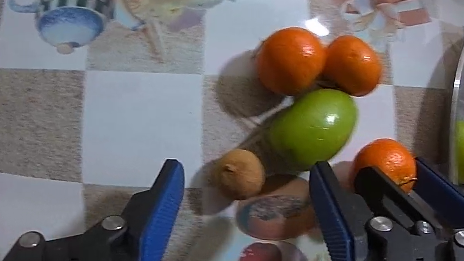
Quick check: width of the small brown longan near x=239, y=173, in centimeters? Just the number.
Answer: 2.3
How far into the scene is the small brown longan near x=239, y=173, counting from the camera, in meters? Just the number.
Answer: 0.137
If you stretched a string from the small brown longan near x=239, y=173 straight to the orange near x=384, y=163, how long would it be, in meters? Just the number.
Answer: 0.075
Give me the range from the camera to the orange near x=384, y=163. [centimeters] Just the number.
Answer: 13.8
